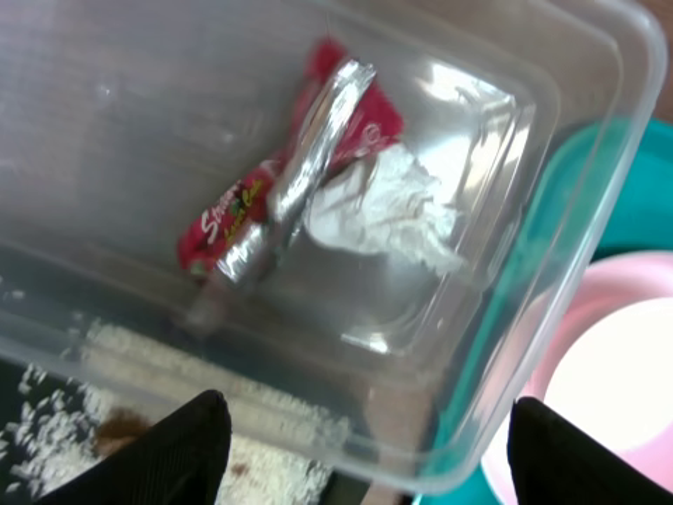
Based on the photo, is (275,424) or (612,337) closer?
(612,337)

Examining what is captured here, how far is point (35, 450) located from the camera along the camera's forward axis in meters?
0.282

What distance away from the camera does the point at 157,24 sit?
24.0 centimetres

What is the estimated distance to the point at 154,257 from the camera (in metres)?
0.260

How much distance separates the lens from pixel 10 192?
10.12 inches

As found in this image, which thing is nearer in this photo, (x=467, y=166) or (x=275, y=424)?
(x=467, y=166)

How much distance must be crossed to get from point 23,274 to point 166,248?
0.081 m

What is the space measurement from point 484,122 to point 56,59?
0.224 metres

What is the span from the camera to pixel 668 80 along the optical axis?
0.236 m

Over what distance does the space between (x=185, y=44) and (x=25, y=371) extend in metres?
0.205

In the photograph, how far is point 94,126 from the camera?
0.820 feet

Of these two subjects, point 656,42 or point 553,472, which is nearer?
point 553,472

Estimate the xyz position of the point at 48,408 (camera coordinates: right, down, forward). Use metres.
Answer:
(-0.168, 0.091, 0.277)

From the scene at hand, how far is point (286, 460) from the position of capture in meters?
0.277

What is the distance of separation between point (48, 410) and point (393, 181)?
0.792 ft

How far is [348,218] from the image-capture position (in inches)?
8.43

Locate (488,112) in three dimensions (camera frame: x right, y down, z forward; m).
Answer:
(0.081, -0.074, 0.236)

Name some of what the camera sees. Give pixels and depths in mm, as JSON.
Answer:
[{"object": "red wrapper", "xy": [239, 211], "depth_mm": 219}, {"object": "white tissue", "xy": [391, 211], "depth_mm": 210}]
